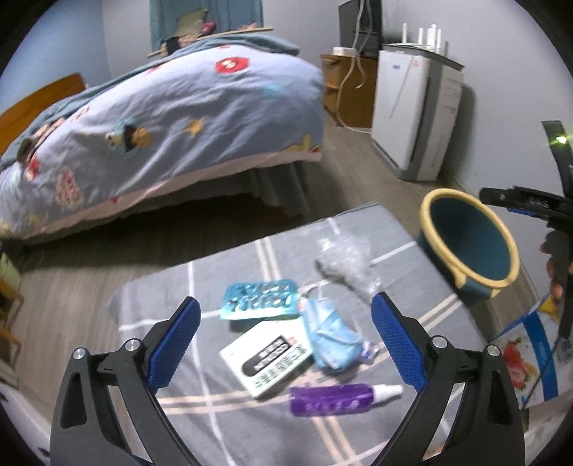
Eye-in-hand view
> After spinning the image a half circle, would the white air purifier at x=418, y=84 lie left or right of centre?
Left.
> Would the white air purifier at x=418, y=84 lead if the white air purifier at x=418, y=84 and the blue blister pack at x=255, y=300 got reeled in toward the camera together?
No.
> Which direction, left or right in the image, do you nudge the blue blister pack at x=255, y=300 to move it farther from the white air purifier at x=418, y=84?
Left.
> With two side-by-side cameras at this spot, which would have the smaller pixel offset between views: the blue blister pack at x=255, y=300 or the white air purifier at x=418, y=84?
The white air purifier.
